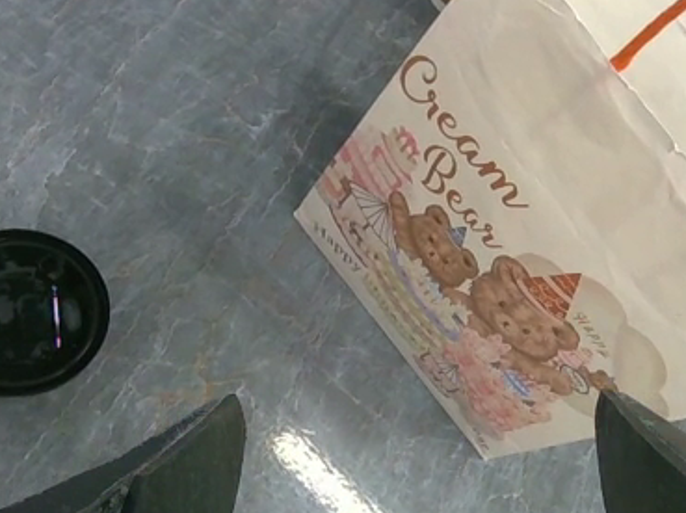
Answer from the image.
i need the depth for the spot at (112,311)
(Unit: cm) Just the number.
43.6

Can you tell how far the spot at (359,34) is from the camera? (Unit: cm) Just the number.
56.0

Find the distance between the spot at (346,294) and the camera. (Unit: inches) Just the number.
19.2

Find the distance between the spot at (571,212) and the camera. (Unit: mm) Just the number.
295

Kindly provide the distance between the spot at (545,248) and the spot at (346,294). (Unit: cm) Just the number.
19.4

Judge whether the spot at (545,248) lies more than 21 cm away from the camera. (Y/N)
Y

